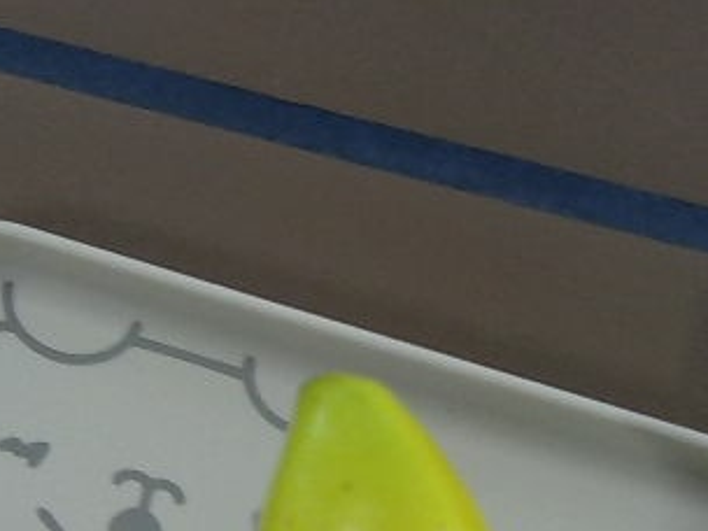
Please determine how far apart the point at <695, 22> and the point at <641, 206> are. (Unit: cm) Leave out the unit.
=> 4.2
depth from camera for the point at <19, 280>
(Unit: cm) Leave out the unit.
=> 23.4
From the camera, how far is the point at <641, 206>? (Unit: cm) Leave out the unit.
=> 23.4
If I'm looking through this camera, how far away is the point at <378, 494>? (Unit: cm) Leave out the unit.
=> 13.8
